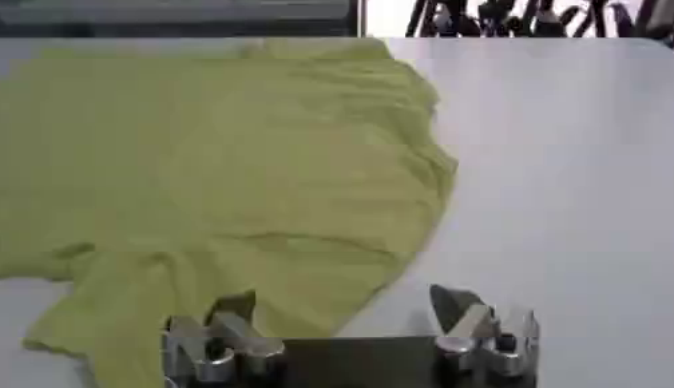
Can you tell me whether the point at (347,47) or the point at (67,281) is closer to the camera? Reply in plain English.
The point at (67,281) is nearer the lens.
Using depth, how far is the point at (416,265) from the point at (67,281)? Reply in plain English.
approx 8.3 in
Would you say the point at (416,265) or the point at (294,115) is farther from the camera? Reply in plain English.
The point at (294,115) is further.
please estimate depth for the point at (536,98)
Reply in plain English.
17.9 in, roughly.
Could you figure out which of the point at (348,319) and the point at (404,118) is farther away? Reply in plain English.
The point at (404,118) is further.
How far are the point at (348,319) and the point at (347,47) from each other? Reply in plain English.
approx 16.4 in
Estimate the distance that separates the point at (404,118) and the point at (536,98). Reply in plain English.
I'd say 6.1 in.
